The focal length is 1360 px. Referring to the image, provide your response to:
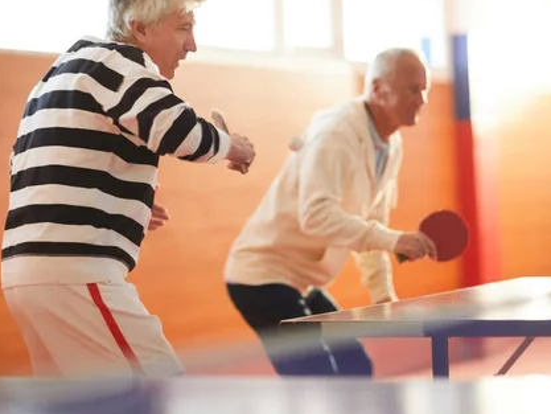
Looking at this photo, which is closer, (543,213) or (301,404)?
(301,404)

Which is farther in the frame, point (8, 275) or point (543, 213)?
point (543, 213)

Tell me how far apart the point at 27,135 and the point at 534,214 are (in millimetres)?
6150

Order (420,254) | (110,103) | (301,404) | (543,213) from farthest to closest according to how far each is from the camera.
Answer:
1. (543,213)
2. (420,254)
3. (110,103)
4. (301,404)

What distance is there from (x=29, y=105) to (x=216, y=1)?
9.76 ft

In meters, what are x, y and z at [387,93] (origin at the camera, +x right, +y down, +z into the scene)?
(0.32, -0.32, 3.85)

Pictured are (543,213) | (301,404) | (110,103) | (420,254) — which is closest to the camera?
(301,404)

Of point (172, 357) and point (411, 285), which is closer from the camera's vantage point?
point (172, 357)

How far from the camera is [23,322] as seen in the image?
8.59ft

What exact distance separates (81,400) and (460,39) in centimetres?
580

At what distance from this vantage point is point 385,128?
389 cm

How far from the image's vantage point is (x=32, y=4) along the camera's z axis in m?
4.64

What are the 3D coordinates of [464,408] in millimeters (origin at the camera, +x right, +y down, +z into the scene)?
(216, 229, 1557)

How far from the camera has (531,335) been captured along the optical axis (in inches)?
102

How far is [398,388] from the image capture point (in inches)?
68.3

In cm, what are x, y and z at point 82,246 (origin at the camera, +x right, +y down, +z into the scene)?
(-36, 7, 254)

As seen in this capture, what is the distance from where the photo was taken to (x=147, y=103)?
8.16 ft

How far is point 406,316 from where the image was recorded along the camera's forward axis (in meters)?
2.74

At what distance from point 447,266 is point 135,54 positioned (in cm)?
486

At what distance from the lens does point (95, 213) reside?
8.33ft

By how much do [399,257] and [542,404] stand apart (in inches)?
79.5

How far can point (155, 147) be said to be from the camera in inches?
98.4

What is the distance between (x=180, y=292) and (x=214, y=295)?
9.5 inches
